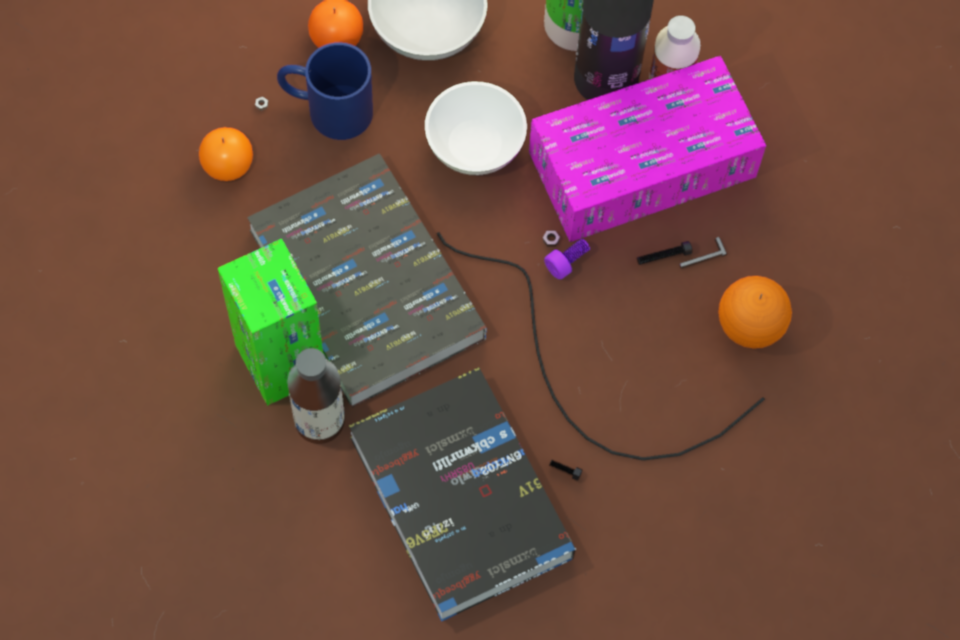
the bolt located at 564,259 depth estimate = 2.21 m.
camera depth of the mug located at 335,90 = 2.32 m.
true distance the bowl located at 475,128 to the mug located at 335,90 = 0.17 m.
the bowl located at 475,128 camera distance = 2.31 m.
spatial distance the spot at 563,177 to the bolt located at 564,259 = 0.09 m.
